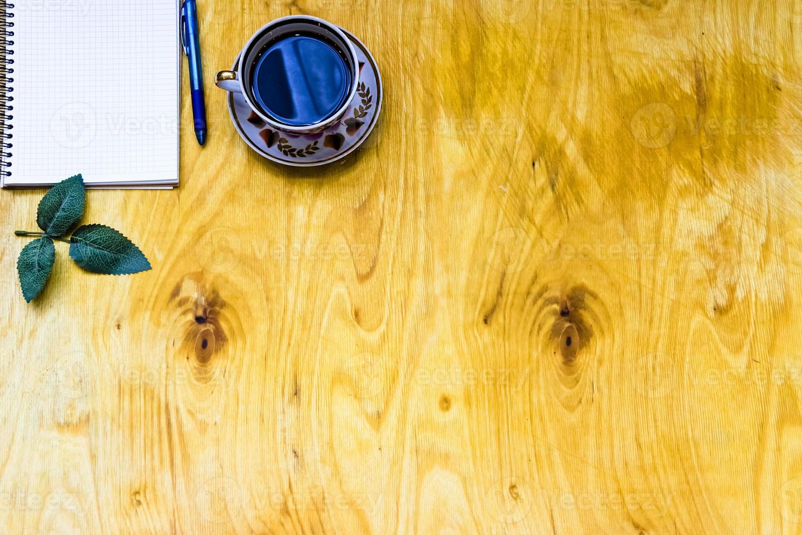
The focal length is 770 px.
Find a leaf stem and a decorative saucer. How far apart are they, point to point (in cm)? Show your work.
Leaf stem: pixel (39, 234), depth ≈ 67.9 cm
Decorative saucer: pixel (319, 140), depth ≈ 66.3 cm
Difference in the image plane ≈ 26.2 cm
Depth difference = 67.9 - 66.3 = 1.6 cm
Distance = sqrt(difference in the image plane^2 + depth difference^2) = sqrt(26.2^2 + 1.6^2) = 26.2 cm
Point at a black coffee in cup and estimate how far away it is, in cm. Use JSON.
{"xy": [300, 78], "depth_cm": 65.3}
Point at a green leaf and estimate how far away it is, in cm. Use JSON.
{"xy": [106, 251], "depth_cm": 67.4}
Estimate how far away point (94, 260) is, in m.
0.67
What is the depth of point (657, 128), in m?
0.71
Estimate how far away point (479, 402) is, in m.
0.68
